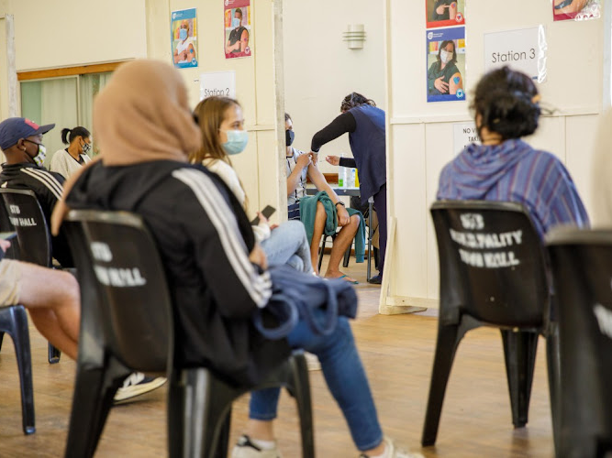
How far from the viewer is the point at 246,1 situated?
5997mm

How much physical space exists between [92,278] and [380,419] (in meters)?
1.43

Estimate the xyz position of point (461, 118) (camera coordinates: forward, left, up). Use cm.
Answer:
(506, -94, 67)

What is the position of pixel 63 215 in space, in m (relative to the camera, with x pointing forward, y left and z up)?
(2.17, 0.62, 0.03)

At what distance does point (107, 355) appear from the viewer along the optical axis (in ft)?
7.07

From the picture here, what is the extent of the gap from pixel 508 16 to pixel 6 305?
3234 millimetres

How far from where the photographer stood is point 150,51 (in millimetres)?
6698

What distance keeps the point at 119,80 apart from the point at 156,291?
53cm

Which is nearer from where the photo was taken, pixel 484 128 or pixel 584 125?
pixel 484 128

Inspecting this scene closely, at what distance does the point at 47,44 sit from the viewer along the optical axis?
8060mm

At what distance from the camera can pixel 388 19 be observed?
17.6 feet

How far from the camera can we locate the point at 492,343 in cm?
447

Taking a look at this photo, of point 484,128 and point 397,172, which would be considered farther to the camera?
point 397,172

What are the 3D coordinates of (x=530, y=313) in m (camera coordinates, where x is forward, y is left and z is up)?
(2.42, -0.65, -0.25)

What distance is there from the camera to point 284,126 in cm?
606

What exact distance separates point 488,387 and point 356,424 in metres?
1.39

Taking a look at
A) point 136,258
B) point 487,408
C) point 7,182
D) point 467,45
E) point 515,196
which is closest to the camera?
point 136,258

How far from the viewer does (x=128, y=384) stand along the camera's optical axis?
3.55 metres

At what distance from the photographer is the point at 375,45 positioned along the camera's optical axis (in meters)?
9.55

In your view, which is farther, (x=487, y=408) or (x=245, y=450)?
(x=487, y=408)

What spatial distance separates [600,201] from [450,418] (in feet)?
6.00

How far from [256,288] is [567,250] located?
90 centimetres

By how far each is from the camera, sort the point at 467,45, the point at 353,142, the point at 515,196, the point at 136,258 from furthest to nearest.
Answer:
the point at 353,142, the point at 467,45, the point at 515,196, the point at 136,258
